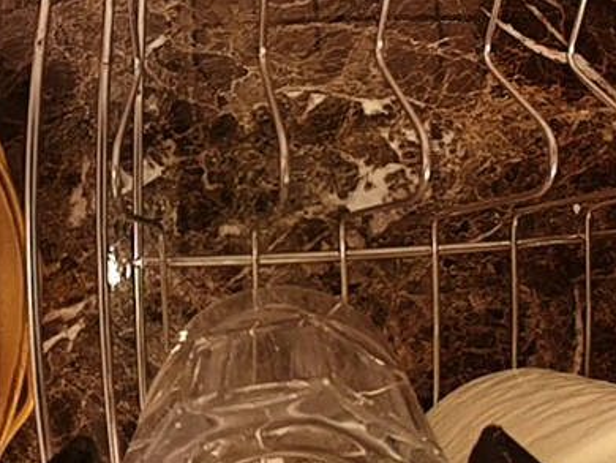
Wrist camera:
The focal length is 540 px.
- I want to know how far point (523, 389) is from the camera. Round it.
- About 15 cm.
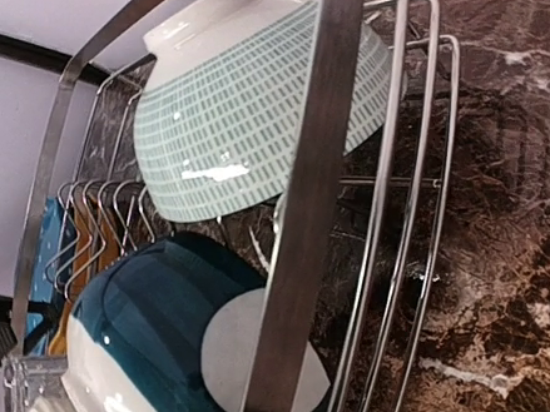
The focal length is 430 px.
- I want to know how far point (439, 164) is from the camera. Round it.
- About 18 cm.
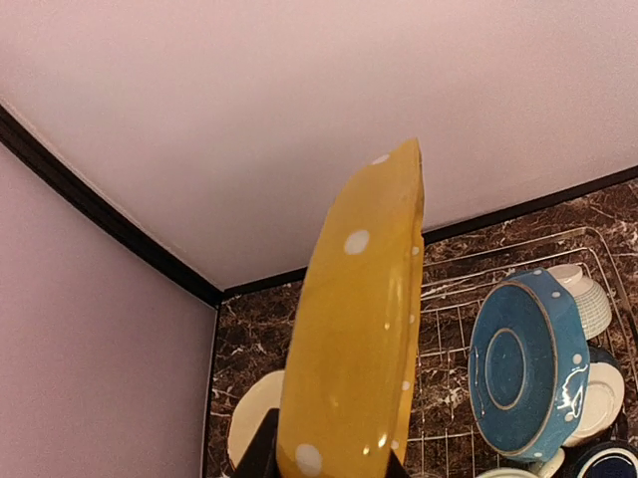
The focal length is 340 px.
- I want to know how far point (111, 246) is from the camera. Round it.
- About 51 cm.
